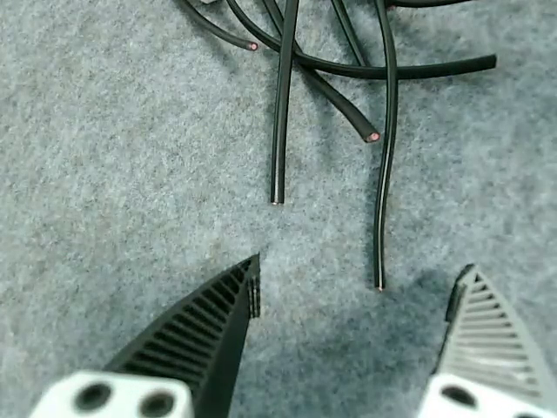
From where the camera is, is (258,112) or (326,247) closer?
(326,247)

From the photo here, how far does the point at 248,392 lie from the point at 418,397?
2.14 inches

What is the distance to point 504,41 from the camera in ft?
0.455

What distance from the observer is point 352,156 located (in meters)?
0.145

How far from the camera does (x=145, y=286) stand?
0.156 meters

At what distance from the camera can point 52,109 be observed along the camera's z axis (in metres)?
0.202

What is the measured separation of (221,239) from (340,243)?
0.151 ft

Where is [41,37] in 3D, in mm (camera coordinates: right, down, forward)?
(-133, -97, 222)

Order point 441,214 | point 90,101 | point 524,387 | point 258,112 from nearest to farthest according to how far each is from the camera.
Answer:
point 524,387
point 441,214
point 258,112
point 90,101

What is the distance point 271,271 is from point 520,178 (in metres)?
0.088

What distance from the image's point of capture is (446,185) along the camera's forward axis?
0.433 feet

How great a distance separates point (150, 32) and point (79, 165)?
2.91 inches

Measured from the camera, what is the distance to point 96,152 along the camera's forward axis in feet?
0.604

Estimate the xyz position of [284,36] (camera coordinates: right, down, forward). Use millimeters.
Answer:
(3, -68, 156)

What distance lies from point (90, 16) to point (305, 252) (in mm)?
179

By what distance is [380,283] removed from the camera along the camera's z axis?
129 millimetres

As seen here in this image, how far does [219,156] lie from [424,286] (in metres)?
0.092

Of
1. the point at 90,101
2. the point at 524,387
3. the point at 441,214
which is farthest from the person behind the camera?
the point at 90,101

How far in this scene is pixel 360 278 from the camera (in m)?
0.132

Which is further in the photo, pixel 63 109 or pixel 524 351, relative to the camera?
pixel 63 109

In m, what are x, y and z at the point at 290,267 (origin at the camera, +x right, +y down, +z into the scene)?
(0.004, 0.021, 0.140)

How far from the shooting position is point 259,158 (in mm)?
156
